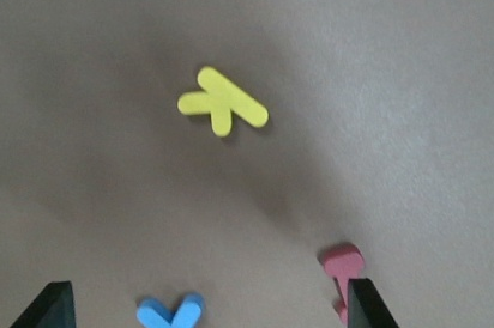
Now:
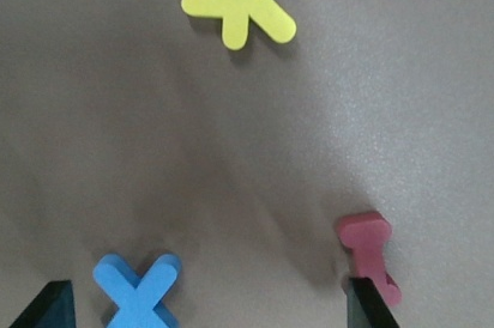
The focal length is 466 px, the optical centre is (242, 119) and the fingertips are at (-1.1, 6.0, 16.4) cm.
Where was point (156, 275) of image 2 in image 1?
[185, 312]
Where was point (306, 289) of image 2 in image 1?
[305, 312]
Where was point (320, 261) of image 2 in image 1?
[313, 290]
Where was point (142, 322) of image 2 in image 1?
out of view
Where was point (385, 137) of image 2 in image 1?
[352, 187]
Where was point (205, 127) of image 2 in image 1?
[208, 194]
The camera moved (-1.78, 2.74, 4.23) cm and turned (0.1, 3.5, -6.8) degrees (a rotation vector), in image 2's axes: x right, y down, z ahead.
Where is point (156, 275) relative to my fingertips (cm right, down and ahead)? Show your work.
In image 1: (185, 312)
Lens distortion: small
With the camera's turn undone = (185, 312) rotated by (-0.1, -3.5, 6.8) degrees = (133, 305)
Disparity in y = 305 - 275 = 30 px
Pixels from centre = 305 - 119 = 186 px
Depth = (focal length * move down - pixels from centre * move ahead) / disparity = (466 * 2.74 - 186 * 4.23) / 30 = (1276.84 - 786.78) / 30 = 490.06 / 30 = 16.3 cm
Right of the camera = (x - centre x) * depth / focal length = (156 - 242) * 16.3 / 466 = -3.0 cm
Down from the camera = (y - centre y) * depth / focal length = (275 - 119) * 16.3 / 466 = 5.5 cm
From the fingertips = (right, down, depth) - fingertips = (-3.0, 5.5, 16.3) - (-1.1, 6.0, 16.4) = (-1.9, -0.5, -0.1) cm
Would closing now pinch that exact spot? yes
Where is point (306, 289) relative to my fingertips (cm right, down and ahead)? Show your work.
In image 1: (305, 312)
Lens distortion: small
With the camera's turn undone = (305, 312) rotated by (-0.1, -3.5, 6.8) degrees = (253, 316)
Disparity in x = 253 - 306 = -53 px
Pixels from centre = 253 - 242 = 11 px
Depth = (focal length * move right - pixels from centre * move ahead) / disparity = (466 * (-1.78) - 11 * 4.23) / (-53) = (-829.48 - 46.53) / (-53) = -876.01 / (-53) = 16.5 cm
Right of the camera = (x - centre x) * depth / focal length = (306 - 242) * 16.5 / 466 = 2.3 cm
Down from the camera = (y - centre y) * depth / focal length = (289 - 119) * 16.5 / 466 = 6.0 cm
From the fingertips = (right, down, depth) - fingertips = (2.3, 6.0, 16.5) - (-1.1, 6.0, 16.4) = (3.4, 0.0, 0.1) cm
Would closing now pinch that exact spot? maybe
